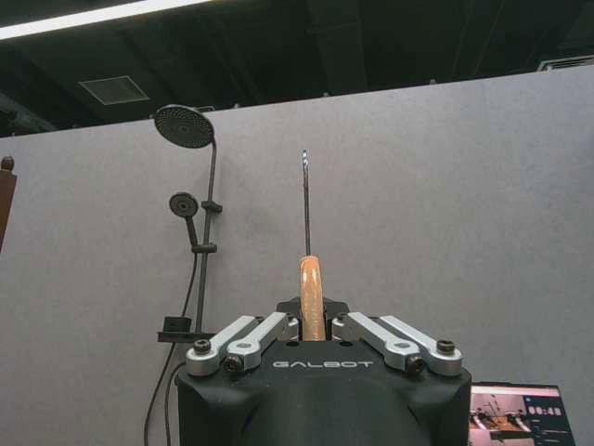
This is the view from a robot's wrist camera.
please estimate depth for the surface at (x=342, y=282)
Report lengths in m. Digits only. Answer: 1.43
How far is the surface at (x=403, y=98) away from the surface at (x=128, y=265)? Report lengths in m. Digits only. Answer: 1.45
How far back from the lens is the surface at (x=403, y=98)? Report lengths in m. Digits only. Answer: 1.58
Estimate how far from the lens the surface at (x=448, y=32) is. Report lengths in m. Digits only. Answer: 3.61
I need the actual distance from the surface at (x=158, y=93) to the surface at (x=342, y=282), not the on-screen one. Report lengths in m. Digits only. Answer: 3.49
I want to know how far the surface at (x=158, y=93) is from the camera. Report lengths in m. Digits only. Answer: 3.98
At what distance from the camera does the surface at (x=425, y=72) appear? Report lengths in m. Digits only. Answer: 4.15
